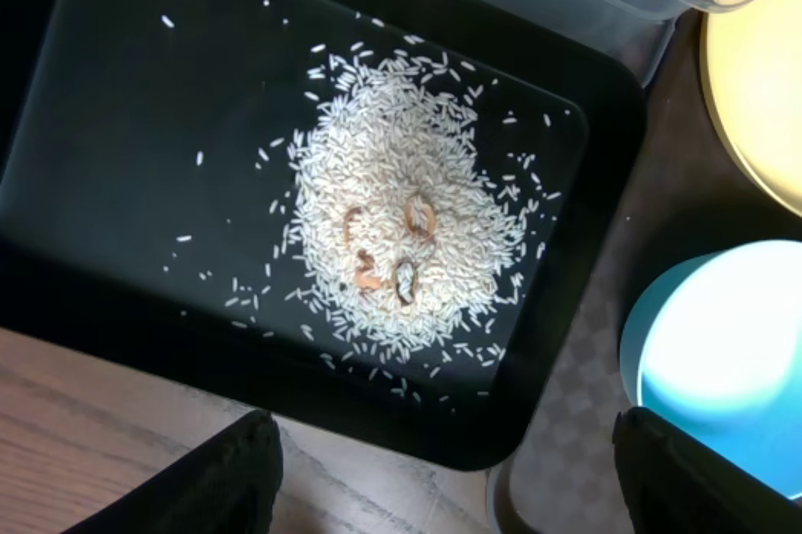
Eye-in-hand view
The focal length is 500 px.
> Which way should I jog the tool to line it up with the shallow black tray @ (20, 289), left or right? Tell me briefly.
The answer is left.
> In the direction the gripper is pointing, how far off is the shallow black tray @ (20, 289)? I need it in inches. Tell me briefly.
Close to 4.8 in.
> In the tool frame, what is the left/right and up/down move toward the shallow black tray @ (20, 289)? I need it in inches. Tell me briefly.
Shift 7.6 in to the left and 1.5 in down.
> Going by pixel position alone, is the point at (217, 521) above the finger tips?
No.
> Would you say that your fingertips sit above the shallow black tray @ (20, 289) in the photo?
No.
